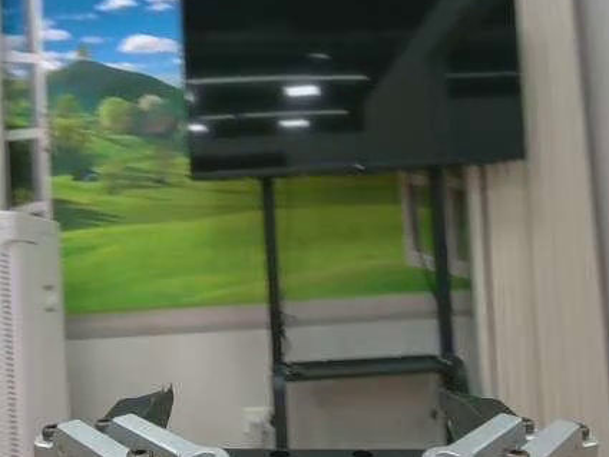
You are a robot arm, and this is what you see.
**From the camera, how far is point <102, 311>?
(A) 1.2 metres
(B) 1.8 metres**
B

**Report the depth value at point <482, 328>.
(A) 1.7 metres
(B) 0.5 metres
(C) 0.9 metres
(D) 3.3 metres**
A

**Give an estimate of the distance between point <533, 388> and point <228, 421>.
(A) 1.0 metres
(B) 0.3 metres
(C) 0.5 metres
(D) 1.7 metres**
A

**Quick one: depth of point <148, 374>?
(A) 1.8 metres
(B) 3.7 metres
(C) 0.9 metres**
A

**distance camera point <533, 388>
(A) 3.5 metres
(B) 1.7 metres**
B

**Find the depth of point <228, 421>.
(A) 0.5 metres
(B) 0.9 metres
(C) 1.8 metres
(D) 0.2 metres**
C

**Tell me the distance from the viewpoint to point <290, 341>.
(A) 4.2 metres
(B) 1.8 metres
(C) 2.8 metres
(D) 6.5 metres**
B

